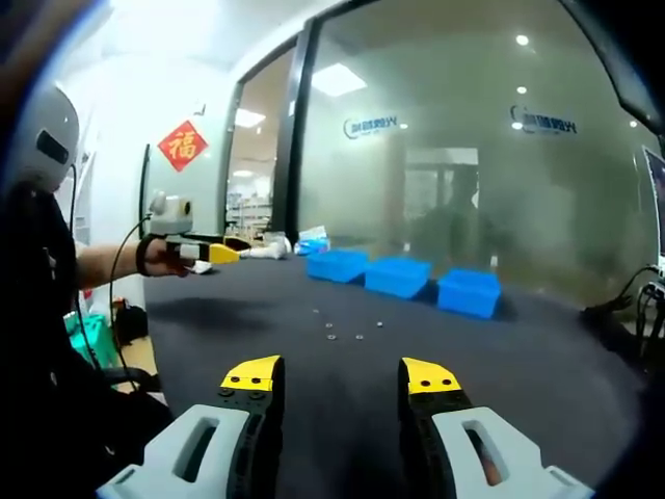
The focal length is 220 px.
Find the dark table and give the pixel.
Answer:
(540, 374)

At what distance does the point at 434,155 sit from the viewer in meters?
0.607

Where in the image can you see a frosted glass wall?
(469, 156)

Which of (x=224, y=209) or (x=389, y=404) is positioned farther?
(x=224, y=209)

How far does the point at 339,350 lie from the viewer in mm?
243

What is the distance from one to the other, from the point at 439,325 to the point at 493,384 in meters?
0.151

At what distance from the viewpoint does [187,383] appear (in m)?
0.145

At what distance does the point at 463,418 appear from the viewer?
0.049 metres

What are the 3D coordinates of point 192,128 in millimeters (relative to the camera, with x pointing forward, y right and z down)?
(1237, -1207, -1029)

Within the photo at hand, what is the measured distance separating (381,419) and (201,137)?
199.5 cm

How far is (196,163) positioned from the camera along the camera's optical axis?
4.450 feet

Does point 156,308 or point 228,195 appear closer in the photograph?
point 156,308

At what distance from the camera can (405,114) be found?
0.640m

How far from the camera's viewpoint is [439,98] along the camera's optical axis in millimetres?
550

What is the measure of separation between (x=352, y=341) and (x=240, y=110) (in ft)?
6.675

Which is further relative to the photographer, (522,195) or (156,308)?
(522,195)

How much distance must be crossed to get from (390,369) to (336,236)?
72.7 cm

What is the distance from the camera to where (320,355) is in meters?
0.233

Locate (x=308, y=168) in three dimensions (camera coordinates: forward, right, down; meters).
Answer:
(0.963, -0.162, -0.408)
